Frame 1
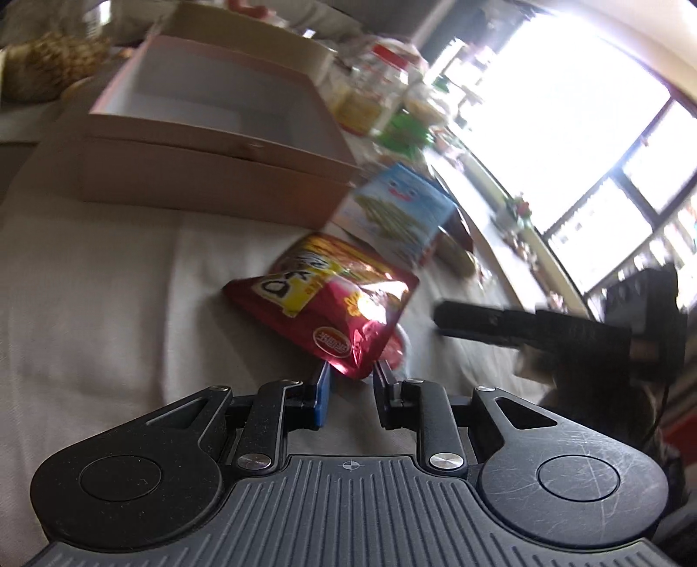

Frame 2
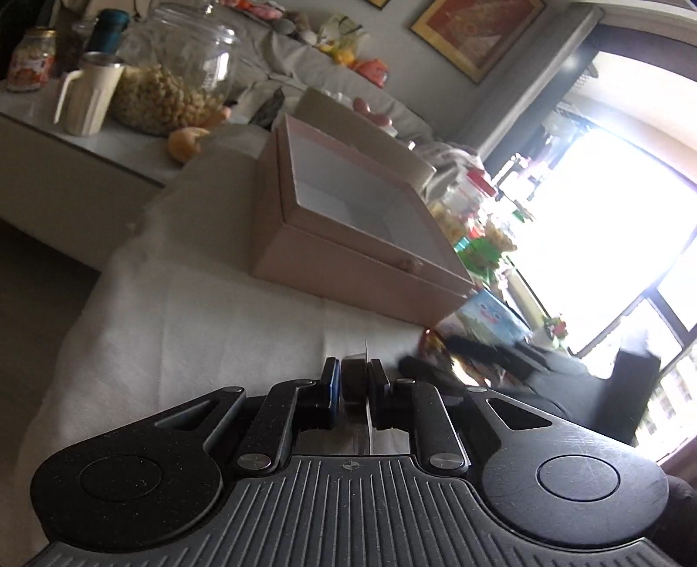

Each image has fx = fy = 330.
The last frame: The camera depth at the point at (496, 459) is 0.058 m.
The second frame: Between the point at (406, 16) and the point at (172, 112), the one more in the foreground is the point at (172, 112).
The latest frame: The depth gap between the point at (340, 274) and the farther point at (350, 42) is 1.397 m.
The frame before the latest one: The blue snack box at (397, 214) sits 0.294 m from the camera.
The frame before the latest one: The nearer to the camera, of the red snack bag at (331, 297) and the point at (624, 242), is the red snack bag at (331, 297).
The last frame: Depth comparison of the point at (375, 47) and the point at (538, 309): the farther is the point at (538, 309).
